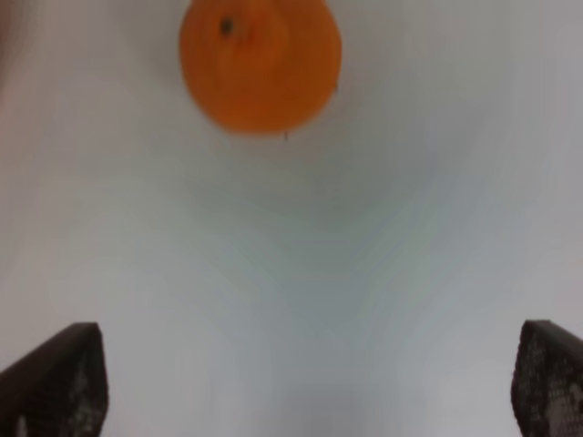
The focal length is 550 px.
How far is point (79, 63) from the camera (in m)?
0.33
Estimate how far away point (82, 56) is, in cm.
33.4
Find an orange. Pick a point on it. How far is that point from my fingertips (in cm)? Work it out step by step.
Where the fingertips would meet: pixel (304, 357), depth: about 12.0 cm
Orange: pixel (260, 64), depth: about 25.9 cm
Ahead = object depth - fingertip depth = 25.9 - 12.0 = 13.9 cm
Right of the fingertips: about -1.8 cm
Down from the fingertips: about -10.2 cm
Total distance = sqrt(ahead^2 + right^2 + down^2) = sqrt(13.9^2 + (-1.8)^2 + (-10.2)^2) = 17.3 cm
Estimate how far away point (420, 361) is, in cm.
33.0
